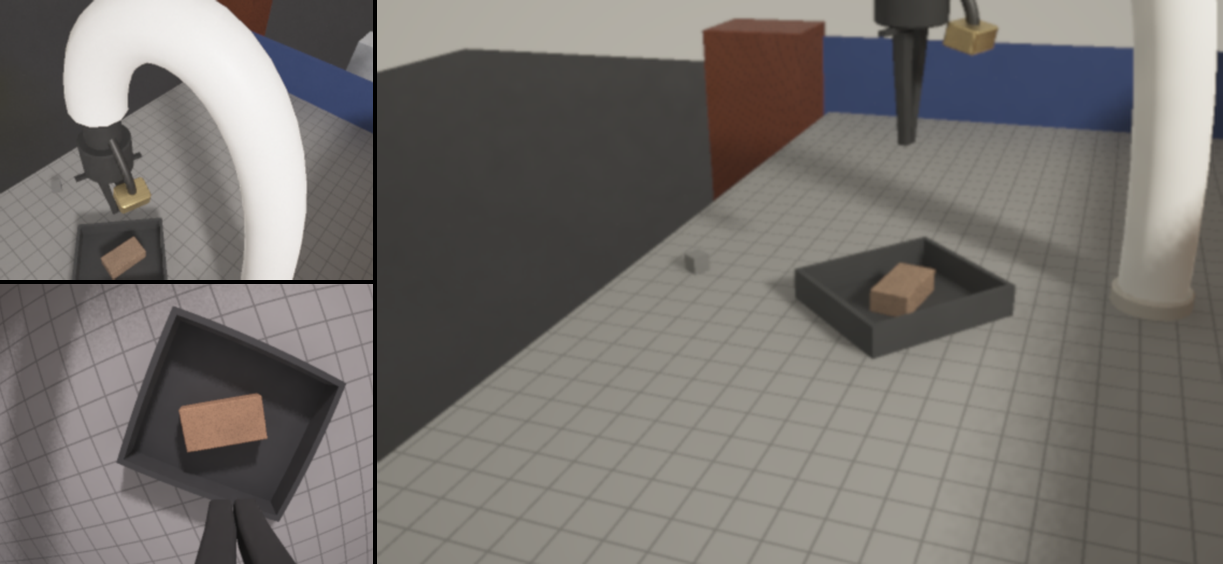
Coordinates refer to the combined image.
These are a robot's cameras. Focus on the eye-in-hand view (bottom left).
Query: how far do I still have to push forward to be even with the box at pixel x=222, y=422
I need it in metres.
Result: 0.160 metres
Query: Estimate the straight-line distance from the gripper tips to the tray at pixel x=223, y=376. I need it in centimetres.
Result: 19.6 centimetres
